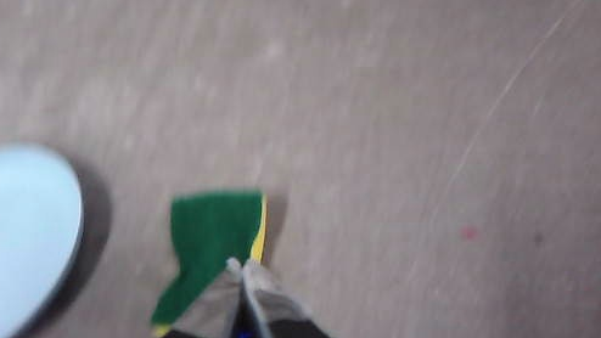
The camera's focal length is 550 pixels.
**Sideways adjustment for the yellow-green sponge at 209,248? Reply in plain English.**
0.8 inches to the left, approximately.

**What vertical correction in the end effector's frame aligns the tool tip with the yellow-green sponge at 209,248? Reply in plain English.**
Shift 4.1 inches down.

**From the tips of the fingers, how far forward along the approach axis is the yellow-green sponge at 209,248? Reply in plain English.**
It's 7.9 inches.

